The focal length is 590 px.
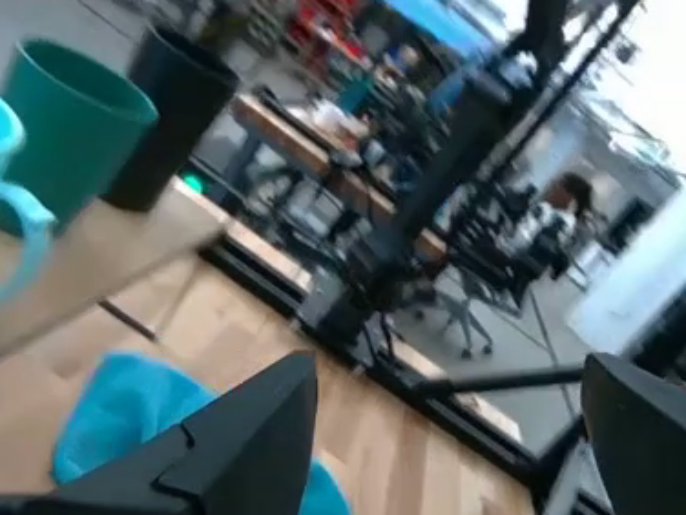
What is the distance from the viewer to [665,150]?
15.991 ft

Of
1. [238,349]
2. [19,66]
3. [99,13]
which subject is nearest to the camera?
[19,66]

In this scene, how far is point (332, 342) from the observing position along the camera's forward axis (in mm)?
814

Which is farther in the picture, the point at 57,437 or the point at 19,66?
the point at 57,437

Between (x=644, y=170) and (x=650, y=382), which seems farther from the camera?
(x=644, y=170)

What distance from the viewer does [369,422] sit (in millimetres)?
731

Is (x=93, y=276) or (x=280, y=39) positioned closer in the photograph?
(x=93, y=276)

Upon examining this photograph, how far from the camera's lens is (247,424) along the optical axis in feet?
0.25

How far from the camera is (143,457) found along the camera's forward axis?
0.225 feet

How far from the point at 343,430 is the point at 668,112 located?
523.3cm

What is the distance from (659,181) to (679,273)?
84.6 centimetres

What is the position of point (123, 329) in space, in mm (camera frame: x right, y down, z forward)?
(-214, 72, 606)

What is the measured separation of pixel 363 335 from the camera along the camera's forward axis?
0.84 m

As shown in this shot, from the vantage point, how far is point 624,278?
4835mm

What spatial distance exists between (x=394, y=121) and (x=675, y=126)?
4.00 m

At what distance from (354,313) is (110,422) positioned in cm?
40.2

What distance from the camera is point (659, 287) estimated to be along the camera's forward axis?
471.7 cm

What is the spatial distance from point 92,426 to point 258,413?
43.7 centimetres

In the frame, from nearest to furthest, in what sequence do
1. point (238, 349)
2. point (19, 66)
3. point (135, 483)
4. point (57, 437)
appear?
1. point (135, 483)
2. point (19, 66)
3. point (57, 437)
4. point (238, 349)

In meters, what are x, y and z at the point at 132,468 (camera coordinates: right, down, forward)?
(-0.023, 0.023, 0.066)

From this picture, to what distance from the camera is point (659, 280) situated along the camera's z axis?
15.463 ft

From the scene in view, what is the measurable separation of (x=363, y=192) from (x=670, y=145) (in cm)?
414.6

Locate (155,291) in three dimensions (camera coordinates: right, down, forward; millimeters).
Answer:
(-211, 39, 701)
